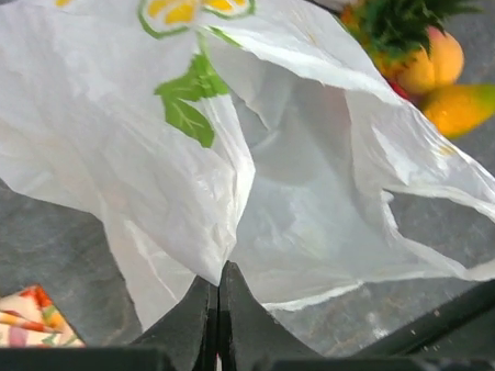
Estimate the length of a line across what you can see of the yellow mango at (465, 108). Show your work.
Physical size ≈ 5.8 cm
Edges: (450, 85), (477, 125)
Apparent size = √((477 − 450)² + (125 − 85)²) = 48 px
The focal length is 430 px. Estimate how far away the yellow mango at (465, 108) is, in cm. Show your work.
Depth = focal length × physical size ÷ apparent size = 430 × 5.8 ÷ 48 = 52.0 cm
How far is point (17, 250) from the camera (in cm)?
41.3
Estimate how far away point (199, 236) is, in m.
0.137
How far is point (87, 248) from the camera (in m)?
0.432
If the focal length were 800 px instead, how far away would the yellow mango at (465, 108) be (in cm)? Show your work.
Depth = focal length × physical size ÷ apparent size = 800 × 5.8 ÷ 48 = 96.7 cm
